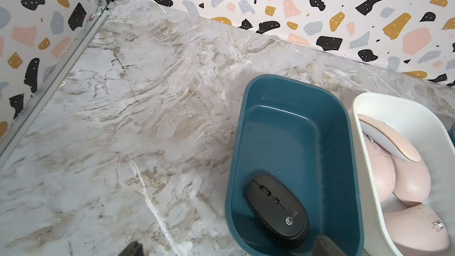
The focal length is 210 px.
Which one are the fingertips closer to: the black mouse located at [275, 204] or the blue bin located at [294, 133]? Answer in JSON.
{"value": "black mouse"}
